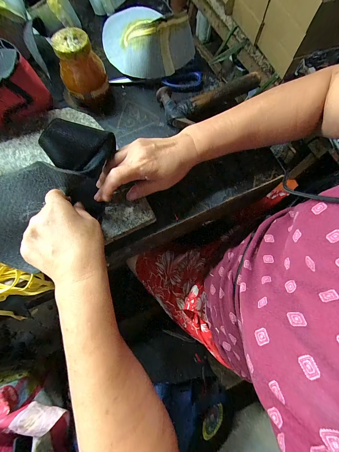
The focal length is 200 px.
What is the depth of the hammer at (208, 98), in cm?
36.6
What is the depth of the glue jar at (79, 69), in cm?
34.4
